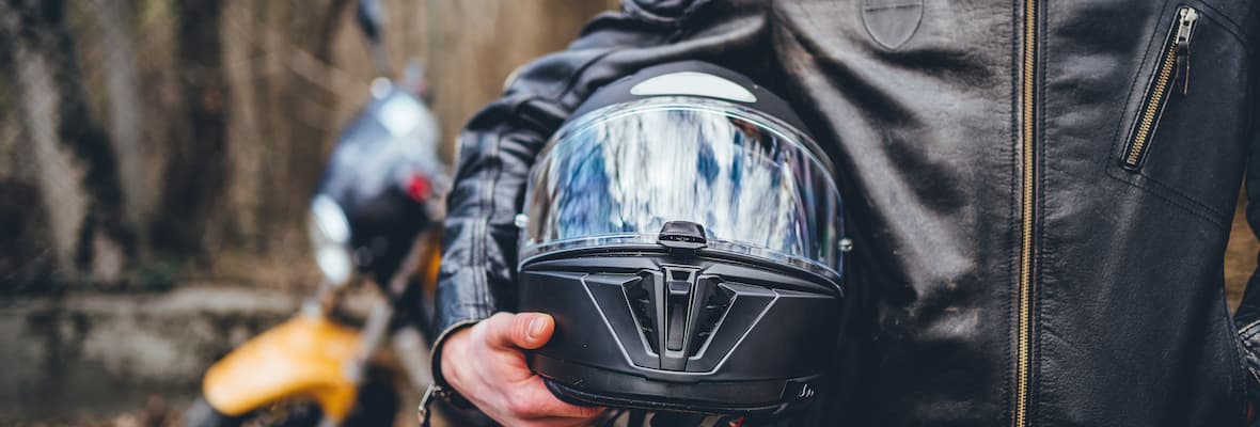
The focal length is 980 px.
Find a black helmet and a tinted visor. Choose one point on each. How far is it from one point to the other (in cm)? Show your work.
Black helmet: at (683, 249), depth ≈ 73.2 cm
Tinted visor: at (684, 183), depth ≈ 77.2 cm
Offset in the image plane ≈ 5.0 cm
Depth offset = 77.2 - 73.2 = 4.0 cm
Distance = √(offset in the image plane² + depth offset²) = √(5.0² + 4.0²) = 6.4 cm
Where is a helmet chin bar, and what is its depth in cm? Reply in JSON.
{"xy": [679, 329], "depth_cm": 72.8}
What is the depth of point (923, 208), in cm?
81.8
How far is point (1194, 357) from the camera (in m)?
0.789
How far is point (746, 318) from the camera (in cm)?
73.7
